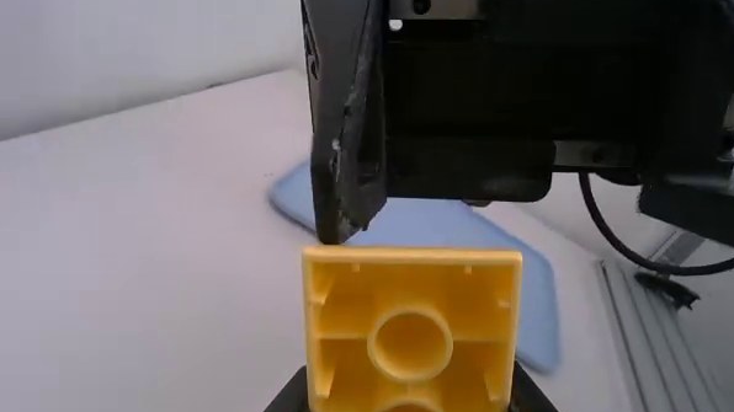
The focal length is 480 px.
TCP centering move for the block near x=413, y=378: 0.1 cm right / 1.8 cm up
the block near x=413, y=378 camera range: 7.4 cm
